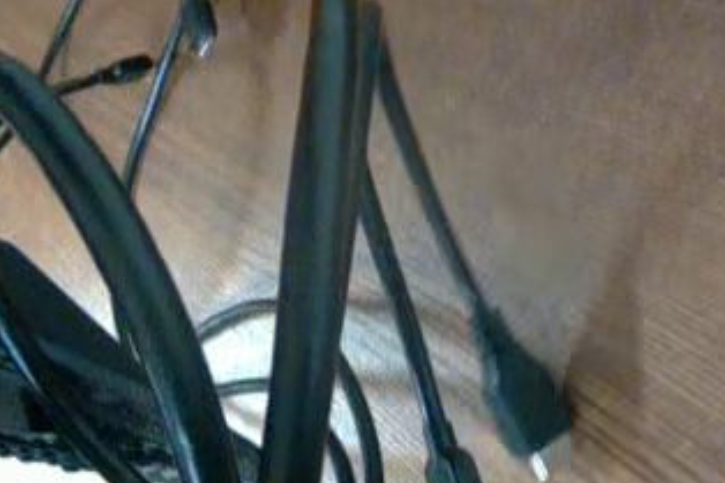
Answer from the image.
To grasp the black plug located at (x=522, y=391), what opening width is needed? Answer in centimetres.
roughly 2.0cm
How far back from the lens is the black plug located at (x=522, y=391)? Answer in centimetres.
It's about 22.7cm away.
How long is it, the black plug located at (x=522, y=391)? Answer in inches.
It comes to about 2.1in.
